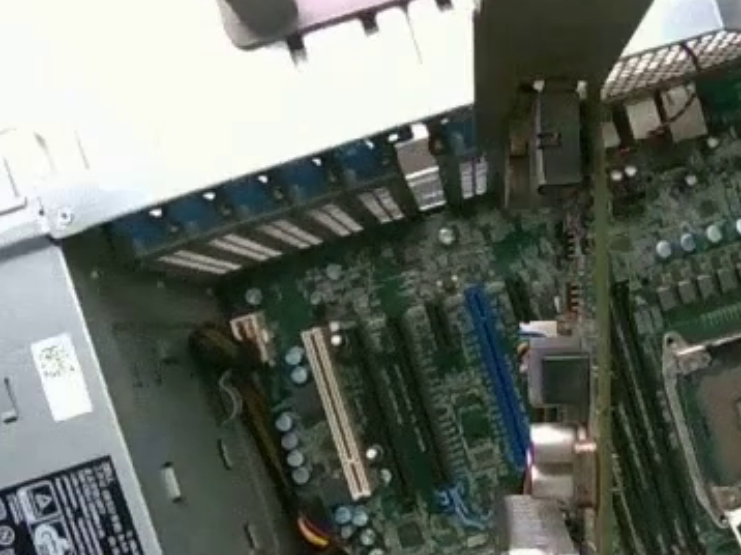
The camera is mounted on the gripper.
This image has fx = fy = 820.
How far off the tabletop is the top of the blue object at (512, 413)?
1.0in
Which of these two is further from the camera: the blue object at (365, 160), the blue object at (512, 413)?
the blue object at (512, 413)
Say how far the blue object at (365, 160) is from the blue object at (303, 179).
0.9in
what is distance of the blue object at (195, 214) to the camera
11.4in
